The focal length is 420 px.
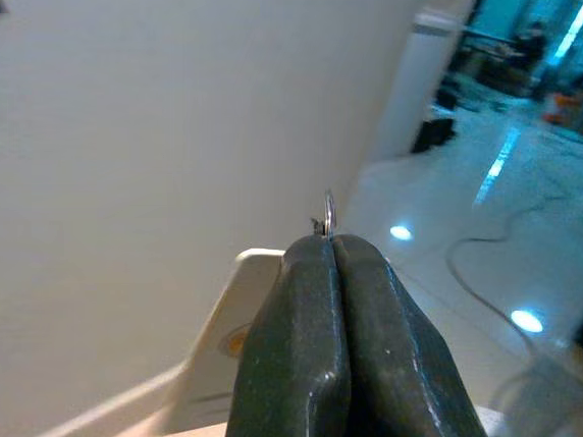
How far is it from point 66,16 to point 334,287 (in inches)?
16.12

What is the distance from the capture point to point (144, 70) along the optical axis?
0.443m

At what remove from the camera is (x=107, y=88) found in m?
0.429

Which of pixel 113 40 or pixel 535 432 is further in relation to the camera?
pixel 535 432

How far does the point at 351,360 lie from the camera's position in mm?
62

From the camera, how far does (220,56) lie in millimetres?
493

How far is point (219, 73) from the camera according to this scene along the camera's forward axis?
0.506 meters

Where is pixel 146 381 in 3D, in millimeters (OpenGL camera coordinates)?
(-277, -312, -799)

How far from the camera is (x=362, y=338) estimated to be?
0.062 m

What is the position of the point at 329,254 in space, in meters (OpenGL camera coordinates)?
(0.007, -0.007, -0.080)

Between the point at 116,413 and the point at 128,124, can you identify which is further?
the point at 116,413

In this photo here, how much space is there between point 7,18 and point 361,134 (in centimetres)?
62.1

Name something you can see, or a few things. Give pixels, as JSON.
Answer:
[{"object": "thin metal key ring", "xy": [329, 213]}]

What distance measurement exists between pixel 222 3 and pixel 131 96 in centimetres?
14.4

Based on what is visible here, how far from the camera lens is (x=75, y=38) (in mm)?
382

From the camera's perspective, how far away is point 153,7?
0.411 metres

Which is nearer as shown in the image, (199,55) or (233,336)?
(233,336)

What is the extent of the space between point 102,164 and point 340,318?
1.551 ft
